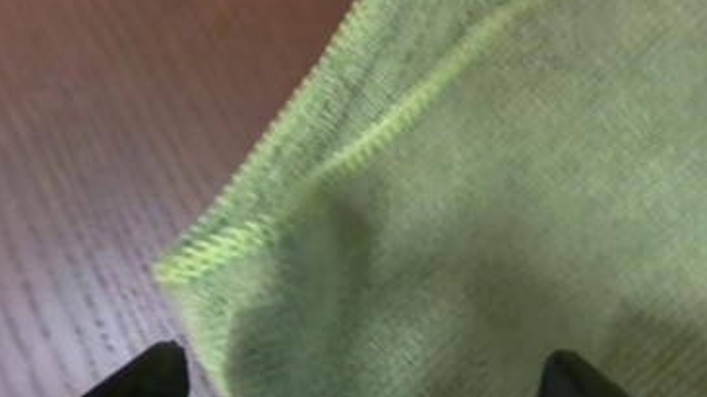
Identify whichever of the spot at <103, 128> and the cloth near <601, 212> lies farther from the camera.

spot at <103, 128>

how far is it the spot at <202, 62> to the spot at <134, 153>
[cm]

3.0

